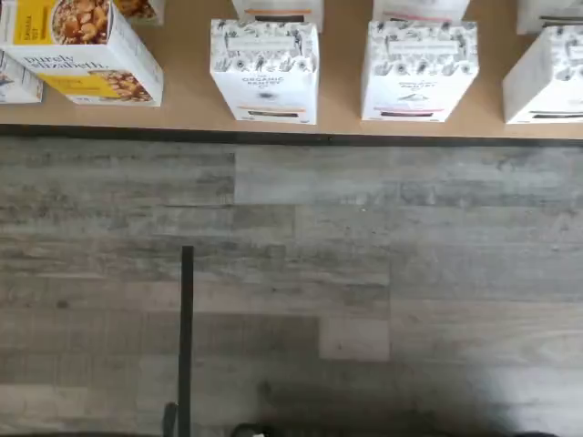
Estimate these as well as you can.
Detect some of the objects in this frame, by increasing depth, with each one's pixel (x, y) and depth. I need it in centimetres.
white patterned box: [413, 71]; 62.0 cm
white patterned box: [263, 71]; 62.9 cm
white patterned box: [545, 86]; 63.3 cm
yellow and white box: [86, 51]; 63.8 cm
yellow and white box: [17, 85]; 76.9 cm

